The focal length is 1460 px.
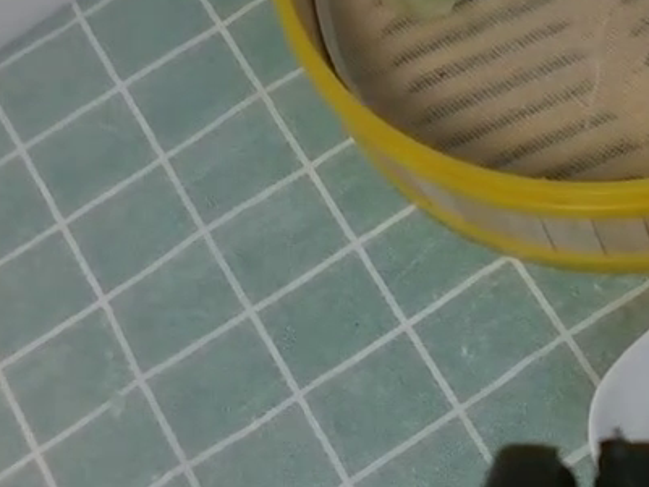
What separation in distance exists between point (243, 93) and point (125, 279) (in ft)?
0.282

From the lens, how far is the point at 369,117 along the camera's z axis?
49.4cm

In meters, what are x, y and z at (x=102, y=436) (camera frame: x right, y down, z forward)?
(-0.080, 0.071, 0.562)

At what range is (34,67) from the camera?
625 mm

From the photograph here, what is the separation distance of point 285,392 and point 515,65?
0.147m

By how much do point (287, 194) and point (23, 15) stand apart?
14.4 centimetres

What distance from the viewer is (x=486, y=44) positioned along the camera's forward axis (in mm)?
540

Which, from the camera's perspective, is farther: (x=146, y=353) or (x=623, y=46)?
(x=146, y=353)

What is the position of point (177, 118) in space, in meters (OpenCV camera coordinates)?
(-0.058, -0.050, 0.597)

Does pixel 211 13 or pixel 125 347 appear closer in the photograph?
pixel 125 347

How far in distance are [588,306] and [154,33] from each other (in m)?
0.217

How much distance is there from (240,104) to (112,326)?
9.9 centimetres

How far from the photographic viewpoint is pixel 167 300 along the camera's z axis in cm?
57.2

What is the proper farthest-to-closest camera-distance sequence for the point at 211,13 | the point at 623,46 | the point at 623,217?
the point at 211,13 → the point at 623,46 → the point at 623,217

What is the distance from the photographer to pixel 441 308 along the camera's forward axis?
1.765ft

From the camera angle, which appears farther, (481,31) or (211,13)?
(211,13)

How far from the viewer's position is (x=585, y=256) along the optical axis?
509 mm

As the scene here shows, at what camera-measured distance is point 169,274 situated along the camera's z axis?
0.575 m

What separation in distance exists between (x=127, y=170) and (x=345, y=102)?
0.130 meters

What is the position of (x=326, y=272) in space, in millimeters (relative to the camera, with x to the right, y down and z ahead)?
(1, 11, 557)

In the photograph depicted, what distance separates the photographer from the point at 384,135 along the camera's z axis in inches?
19.35

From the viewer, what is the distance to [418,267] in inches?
21.49

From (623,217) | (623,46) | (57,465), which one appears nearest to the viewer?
(623,217)
